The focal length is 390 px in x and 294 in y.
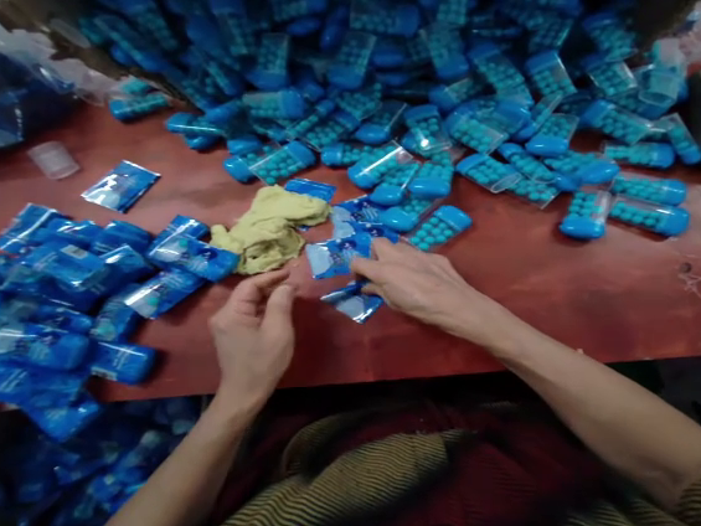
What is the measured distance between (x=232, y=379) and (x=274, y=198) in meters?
0.231

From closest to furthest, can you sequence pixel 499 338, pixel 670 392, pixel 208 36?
pixel 499 338
pixel 208 36
pixel 670 392

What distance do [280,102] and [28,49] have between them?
0.338 metres

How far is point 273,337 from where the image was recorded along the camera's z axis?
29.1cm

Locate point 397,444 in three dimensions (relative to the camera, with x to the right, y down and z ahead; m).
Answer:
(0.036, 0.179, 0.307)

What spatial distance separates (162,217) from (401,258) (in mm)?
276

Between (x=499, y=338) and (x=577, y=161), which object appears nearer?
(x=499, y=338)

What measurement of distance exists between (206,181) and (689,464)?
509 mm

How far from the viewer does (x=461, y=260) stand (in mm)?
382

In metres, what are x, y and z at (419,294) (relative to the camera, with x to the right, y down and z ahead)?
(0.054, 0.032, 0.302)

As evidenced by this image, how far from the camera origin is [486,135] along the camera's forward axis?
0.382 metres

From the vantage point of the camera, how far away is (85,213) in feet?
1.454

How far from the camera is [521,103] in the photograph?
1.253ft

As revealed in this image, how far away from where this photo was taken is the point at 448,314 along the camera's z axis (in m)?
0.289

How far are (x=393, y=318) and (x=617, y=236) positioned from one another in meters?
0.248

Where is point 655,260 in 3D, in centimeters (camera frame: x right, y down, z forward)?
(29.5, -0.3, 36.1)

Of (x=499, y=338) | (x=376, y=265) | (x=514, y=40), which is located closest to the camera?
(x=499, y=338)

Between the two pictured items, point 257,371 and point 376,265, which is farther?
point 376,265

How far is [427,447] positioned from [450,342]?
0.106 metres

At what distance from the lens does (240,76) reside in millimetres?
410

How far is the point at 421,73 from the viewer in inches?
16.61

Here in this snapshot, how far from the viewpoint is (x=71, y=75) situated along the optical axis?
47.6 cm

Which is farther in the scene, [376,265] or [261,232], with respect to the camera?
[261,232]
